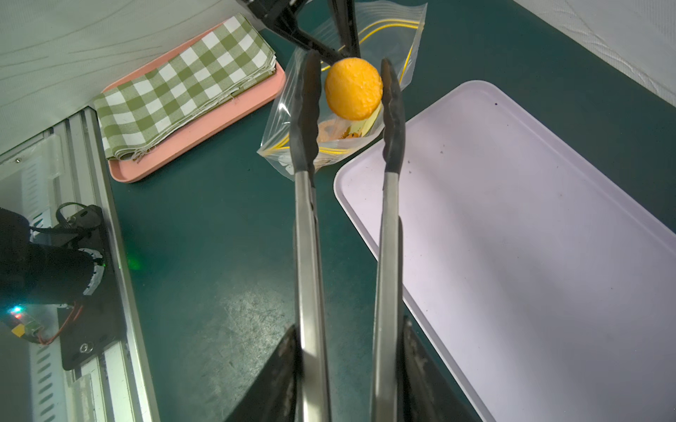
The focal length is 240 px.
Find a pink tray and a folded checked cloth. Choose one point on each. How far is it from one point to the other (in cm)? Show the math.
Pink tray: pixel (205, 127), depth ≈ 39.1 cm
Folded checked cloth: pixel (183, 76), depth ≈ 42.8 cm
Offset in the image plane ≈ 11.5 cm
Depth offset = 42.8 − 39.1 = 3.7 cm
Total distance = √(offset in the image plane² + depth offset²) = √(11.5² + 3.7²) = 12.1 cm
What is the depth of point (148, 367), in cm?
28.1
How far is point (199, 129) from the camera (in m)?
0.39
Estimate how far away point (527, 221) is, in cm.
28.4
